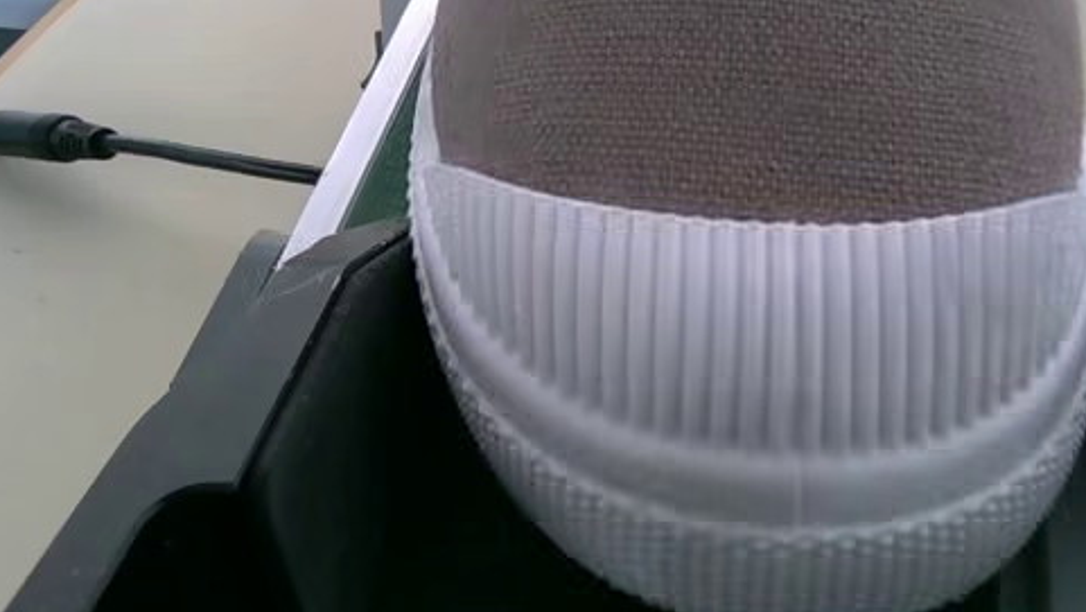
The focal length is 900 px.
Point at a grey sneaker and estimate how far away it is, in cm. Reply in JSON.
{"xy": [757, 224], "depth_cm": 6.4}
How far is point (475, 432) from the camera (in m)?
0.075
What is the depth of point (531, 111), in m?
0.071
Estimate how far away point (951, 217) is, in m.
0.066
